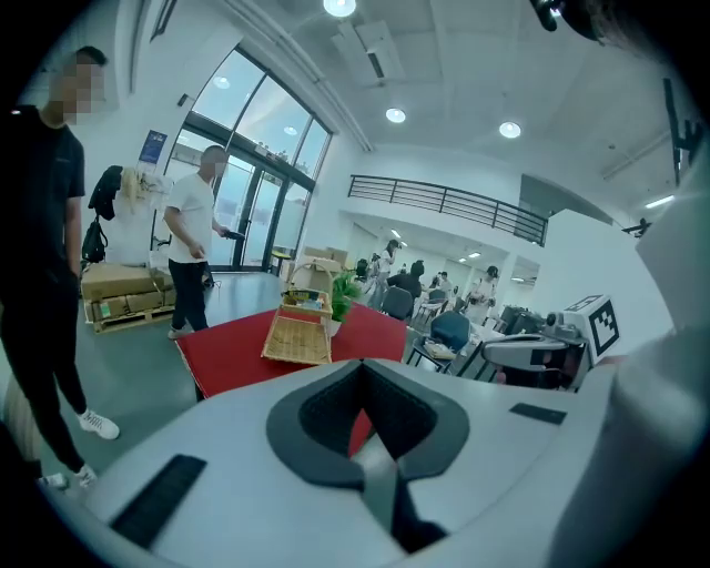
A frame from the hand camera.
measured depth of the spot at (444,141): 345.5 centimetres
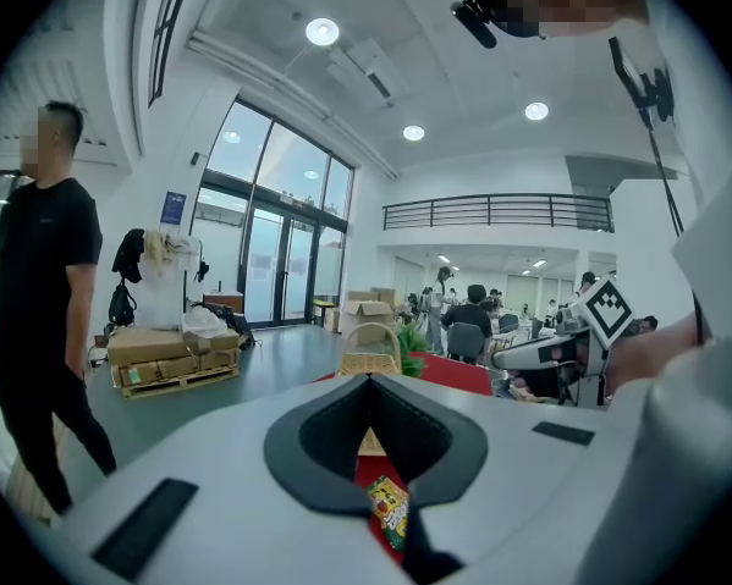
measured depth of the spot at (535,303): 382.1 centimetres
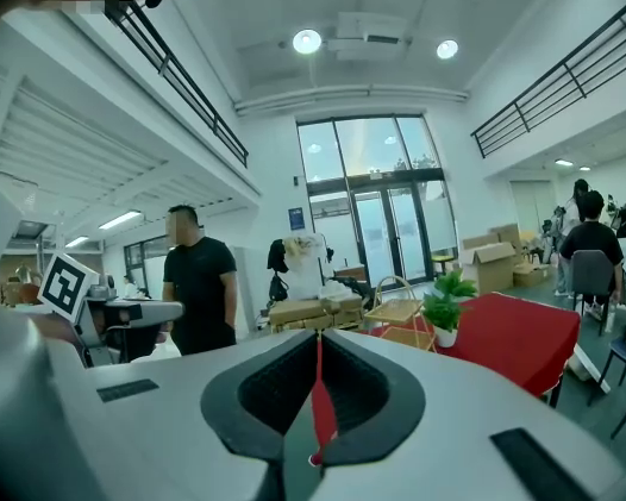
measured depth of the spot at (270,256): 326.5 centimetres
